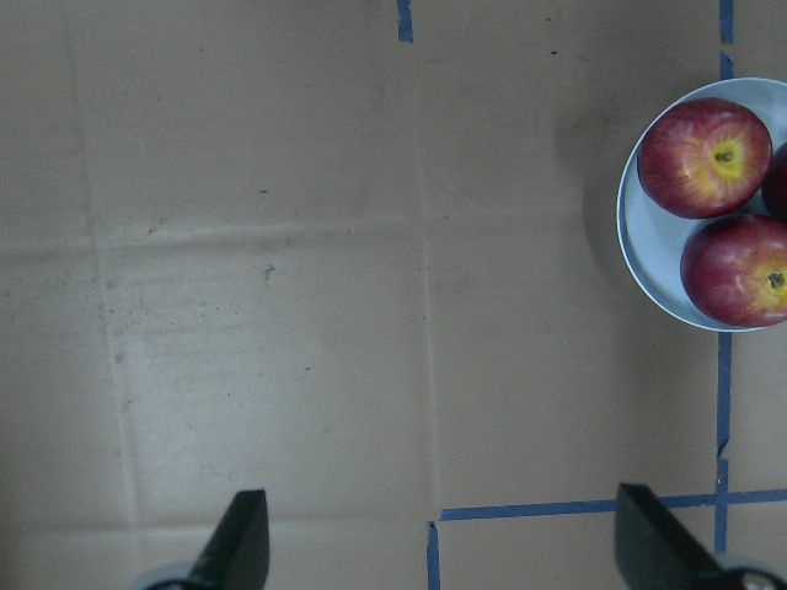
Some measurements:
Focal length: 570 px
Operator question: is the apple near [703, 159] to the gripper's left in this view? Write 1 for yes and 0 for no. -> 0
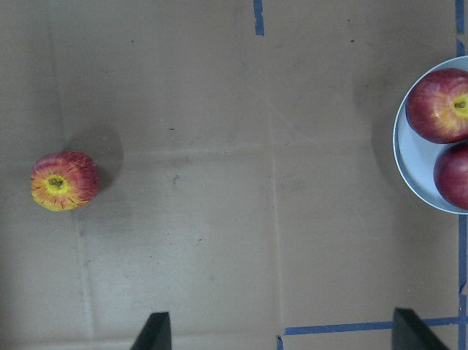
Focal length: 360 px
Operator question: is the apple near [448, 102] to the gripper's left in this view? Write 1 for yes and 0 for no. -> 0
